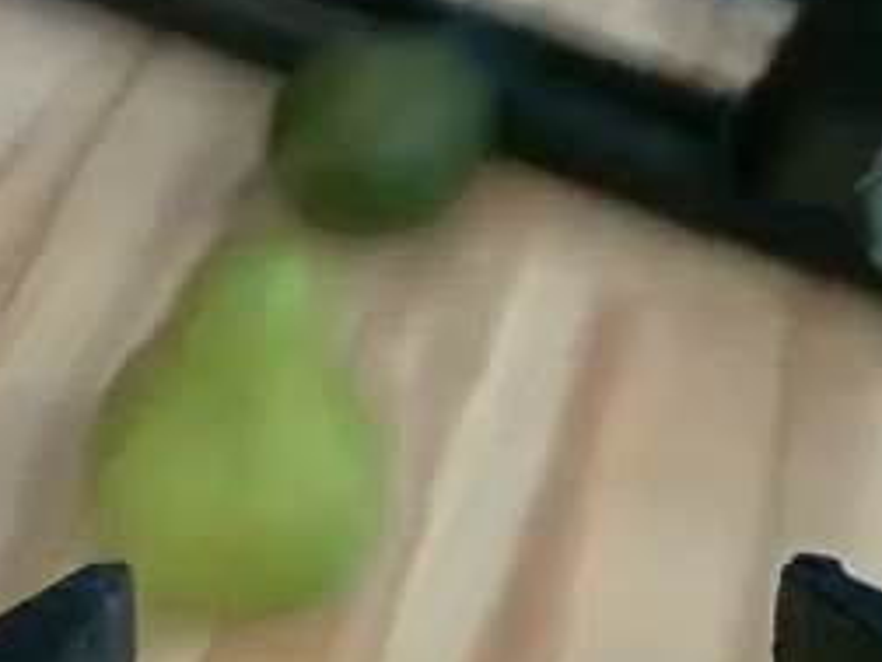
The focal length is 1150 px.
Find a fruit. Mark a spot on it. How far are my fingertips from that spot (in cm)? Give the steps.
Where the fingertips would meet: at (484, 625), depth ~ 10.9 cm
Fruit: at (383, 120), depth ~ 35.5 cm
Forward = object depth - fingertip depth = 35.5 - 10.9 = 24.6 cm
Right of the fingertips ~ -0.8 cm
Down from the fingertips ~ -11.5 cm
Total distance = sqrt(forward**2 + right**2 + down**2) = sqrt(24.6**2 + (-0.8)**2 + (-11.5)**2) = 27.2 cm
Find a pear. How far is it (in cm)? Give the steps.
Pixel: (232, 443)
Edges: (175, 303), (288, 608)
Apparent size = sqrt((288 - 175)**2 + (608 - 303)**2) = 325 px
Real size ~ 7.8 cm
Depth = focal length * real size / apparent size = 1150 * 7.8 / 325 = 27.6 cm
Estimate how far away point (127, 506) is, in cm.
26.1
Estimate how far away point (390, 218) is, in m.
0.38
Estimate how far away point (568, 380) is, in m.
0.37
